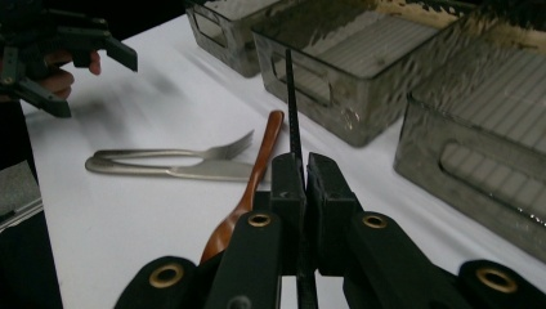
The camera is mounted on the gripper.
camera proximity the point at (492,101) vs the point at (173,124)	the point at (492,101)
range to the point at (309,224)	84mm
measured depth of the point at (384,148)	253mm
